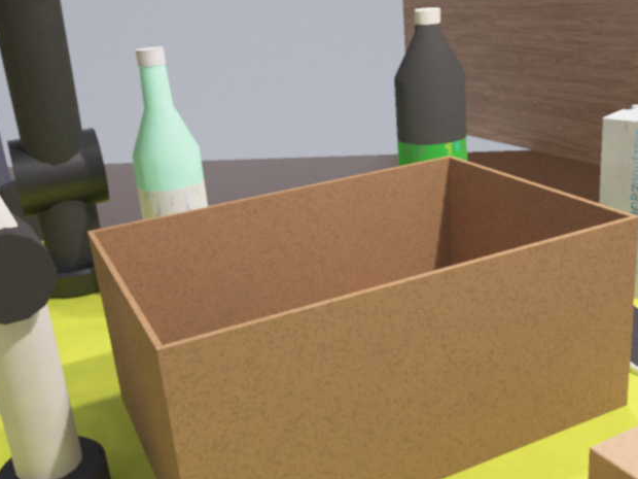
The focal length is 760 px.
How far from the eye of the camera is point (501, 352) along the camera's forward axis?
565 millimetres

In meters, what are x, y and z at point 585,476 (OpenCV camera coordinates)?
(0.199, 0.177, 0.564)

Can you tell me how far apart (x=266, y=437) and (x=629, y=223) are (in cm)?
32.1

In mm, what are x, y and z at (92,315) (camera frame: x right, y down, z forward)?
(-273, 92, 920)

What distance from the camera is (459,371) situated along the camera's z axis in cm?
55.3

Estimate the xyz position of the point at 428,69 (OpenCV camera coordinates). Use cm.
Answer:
(13.0, -20.2, 90.4)

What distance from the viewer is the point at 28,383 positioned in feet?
1.752

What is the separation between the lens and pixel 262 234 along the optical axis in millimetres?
740

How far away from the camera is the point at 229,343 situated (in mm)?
467

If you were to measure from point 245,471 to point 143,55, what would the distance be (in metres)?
0.500

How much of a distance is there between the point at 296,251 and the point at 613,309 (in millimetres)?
305

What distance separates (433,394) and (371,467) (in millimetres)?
68

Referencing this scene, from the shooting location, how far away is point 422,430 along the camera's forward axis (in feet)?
1.816

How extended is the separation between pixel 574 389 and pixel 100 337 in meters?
0.518

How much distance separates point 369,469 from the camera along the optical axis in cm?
54.3

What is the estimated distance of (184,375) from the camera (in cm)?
46.0

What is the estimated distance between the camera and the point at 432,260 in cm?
83.6
